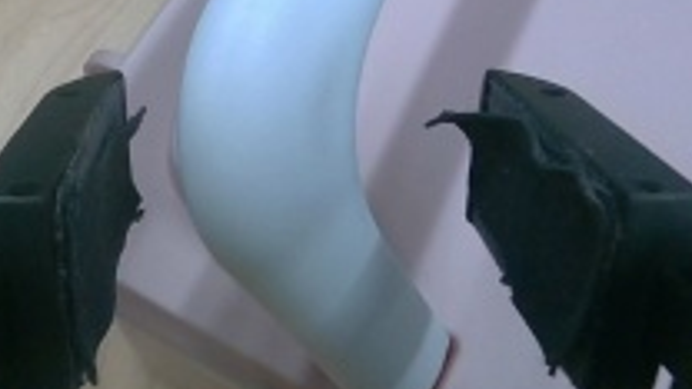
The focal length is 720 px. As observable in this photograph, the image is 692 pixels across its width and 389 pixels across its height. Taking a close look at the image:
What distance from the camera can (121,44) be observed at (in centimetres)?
30.7

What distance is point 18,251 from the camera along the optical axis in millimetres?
73

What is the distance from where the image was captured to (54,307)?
7.5 cm

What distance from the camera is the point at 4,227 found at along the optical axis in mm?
72
